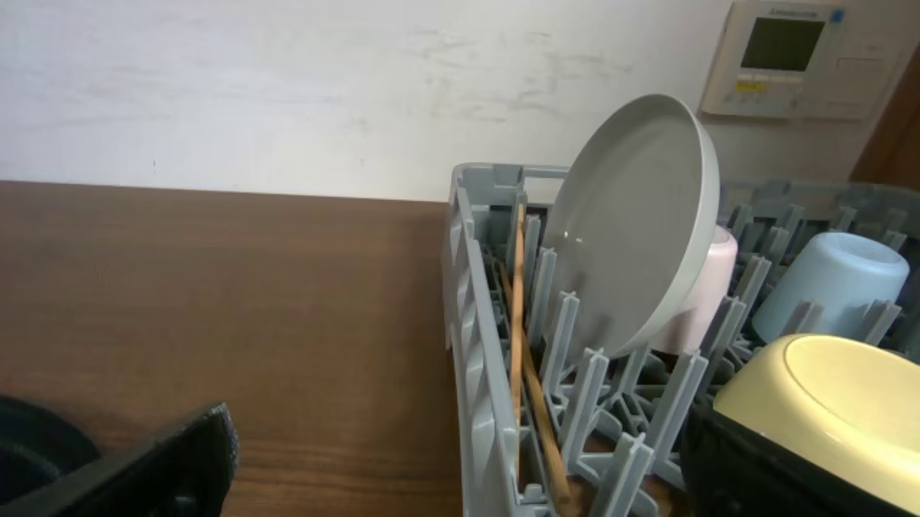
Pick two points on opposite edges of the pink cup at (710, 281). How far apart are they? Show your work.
Physical size ≈ 9.2 cm
Opposite edges: (670, 352), (734, 240)
Size in pixels = √((734 - 670)² + (352 - 240)²) = 129 px
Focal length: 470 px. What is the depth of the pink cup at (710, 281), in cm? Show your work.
Depth = focal length × physical size / size in pixels = 470 × 9.2 / 129 = 33.5 cm
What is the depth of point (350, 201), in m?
0.611
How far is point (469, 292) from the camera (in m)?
0.277
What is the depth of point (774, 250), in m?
0.461
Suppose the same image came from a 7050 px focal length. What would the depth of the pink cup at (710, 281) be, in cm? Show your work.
Depth = focal length × physical size / size in pixels = 7050 × 9.2 / 129 = 502.8 cm
